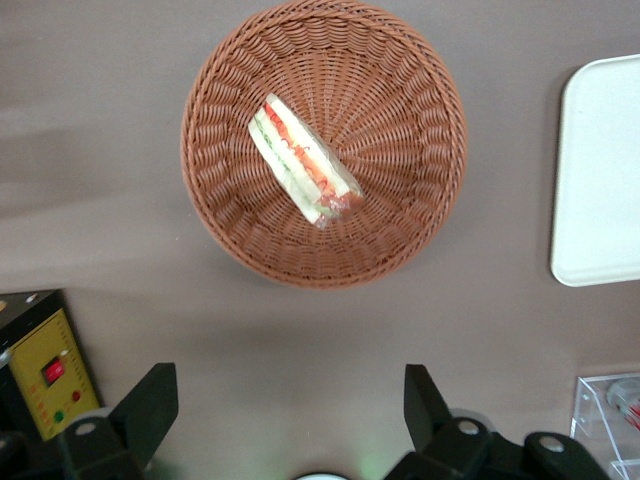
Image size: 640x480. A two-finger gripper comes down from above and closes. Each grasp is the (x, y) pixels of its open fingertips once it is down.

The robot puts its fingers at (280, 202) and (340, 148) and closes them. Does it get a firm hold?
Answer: Yes

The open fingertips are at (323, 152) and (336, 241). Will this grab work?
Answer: No

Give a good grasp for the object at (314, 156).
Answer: [[267, 199], [347, 147]]

